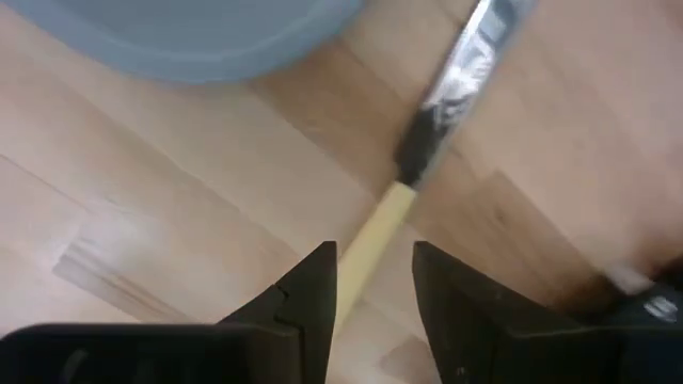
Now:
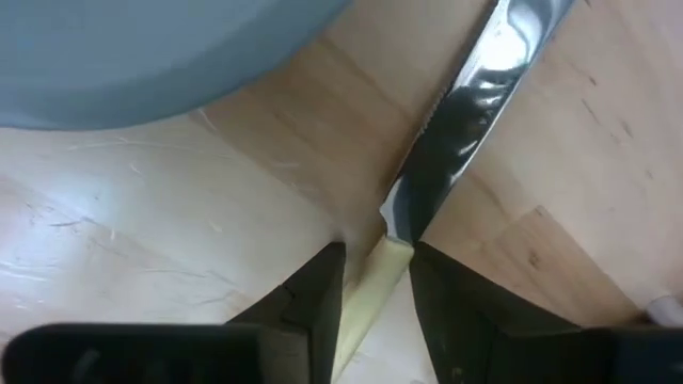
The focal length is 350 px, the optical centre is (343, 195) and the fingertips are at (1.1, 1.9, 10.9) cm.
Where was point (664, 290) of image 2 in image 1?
[615, 252]
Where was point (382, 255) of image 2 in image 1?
[389, 197]
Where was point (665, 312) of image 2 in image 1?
[622, 275]
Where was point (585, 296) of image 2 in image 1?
[549, 254]
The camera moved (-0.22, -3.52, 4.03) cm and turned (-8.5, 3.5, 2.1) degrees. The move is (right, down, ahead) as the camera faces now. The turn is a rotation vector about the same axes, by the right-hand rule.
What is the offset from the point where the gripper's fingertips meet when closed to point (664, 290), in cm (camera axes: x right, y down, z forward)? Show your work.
Same point in image 1: (615, 252)
Lens distortion: small
Without the rotation = (615, 252) rotated by (8.5, -3.5, -2.1) degrees = (580, 189)
Shift in y = 189 - 290 = -101 px
Pixels from centre = 189 - 195 = -6 px
Depth = (focal length * move down - pixels from centre * move ahead) / shift = (350 * (-3.52) - (-6) * 4.03) / (-101) = (-1232 - (-24.18)) / (-101) = -1207.82 / (-101) = 12.0 cm
Right of the camera = (x - centre x) * depth / focal length = (664 - 343) * 12.0 / 350 = 11.0 cm
Down from the camera = (y - centre y) * depth / focal length = (290 - 195) * 12.0 / 350 = 3.3 cm
From the fingertips = (right, down, depth) - fingertips = (11.0, 3.3, 12.0) - (1.1, 1.9, 10.9) = (9.9, 1.4, 1.1) cm
Between the fingers? no
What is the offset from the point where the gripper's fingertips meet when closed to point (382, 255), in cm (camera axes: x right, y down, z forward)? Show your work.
Same point in image 1: (389, 197)
Lens distortion: small
Without the rotation = (389, 197) rotated by (8.5, -3.5, -2.1) degrees = (367, 144)
Shift in y = 144 - 255 = -111 px
Pixels from centre = 144 - 195 = -51 px
Depth = (focal length * move down - pixels from centre * move ahead) / shift = (350 * (-3.52) - (-51) * 4.03) / (-111) = (-1232 - (-205.53)) / (-111) = -1026.47 / (-111) = 9.2 cm
Right of the camera = (x - centre x) * depth / focal length = (382 - 343) * 9.2 / 350 = 1.0 cm
Down from the camera = (y - centre y) * depth / focal length = (255 - 195) * 9.2 / 350 = 1.6 cm
From the fingertips = (right, down, depth) - fingertips = (1.0, 1.6, 9.2) - (1.1, 1.9, 10.9) = (-0.1, -0.3, -1.7) cm
Between the fingers? yes
